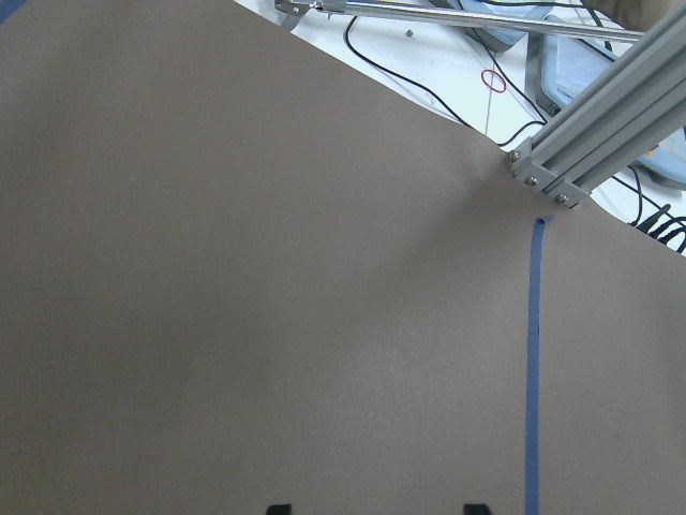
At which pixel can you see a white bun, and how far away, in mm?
not in this picture
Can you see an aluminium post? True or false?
true
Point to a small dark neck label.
not visible
